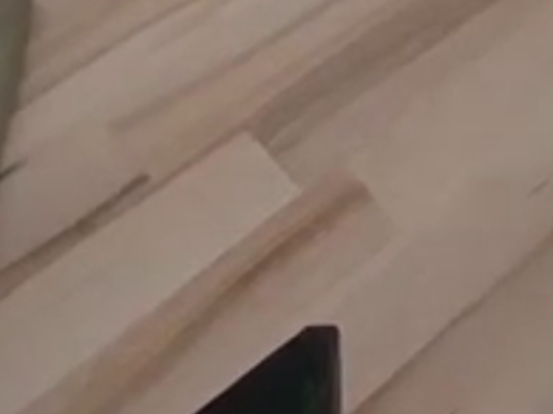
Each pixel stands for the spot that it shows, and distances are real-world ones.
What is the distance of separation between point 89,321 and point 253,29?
16.6 cm

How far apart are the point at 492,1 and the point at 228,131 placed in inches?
6.44

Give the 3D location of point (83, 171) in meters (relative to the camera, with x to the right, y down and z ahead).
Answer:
(-0.087, -0.016, 0.440)

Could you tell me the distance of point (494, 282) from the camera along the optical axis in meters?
0.437

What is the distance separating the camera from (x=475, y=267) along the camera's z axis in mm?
439

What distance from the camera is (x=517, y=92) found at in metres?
0.473

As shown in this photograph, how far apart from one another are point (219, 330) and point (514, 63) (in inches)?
8.25

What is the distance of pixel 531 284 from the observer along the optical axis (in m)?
0.438

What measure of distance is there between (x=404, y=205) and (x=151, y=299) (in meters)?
0.127

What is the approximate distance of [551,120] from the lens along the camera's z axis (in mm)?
470

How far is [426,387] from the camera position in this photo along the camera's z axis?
16.44 inches

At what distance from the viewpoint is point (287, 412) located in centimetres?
8.1

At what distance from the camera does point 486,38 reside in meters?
0.483

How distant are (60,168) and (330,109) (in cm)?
13.1

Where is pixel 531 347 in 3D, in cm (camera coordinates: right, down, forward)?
(12.2, 6.7, 42.8)

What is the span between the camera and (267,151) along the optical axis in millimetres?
450

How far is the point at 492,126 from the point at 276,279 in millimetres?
138

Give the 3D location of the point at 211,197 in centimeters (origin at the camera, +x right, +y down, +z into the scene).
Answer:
(-2.9, -0.5, 44.1)
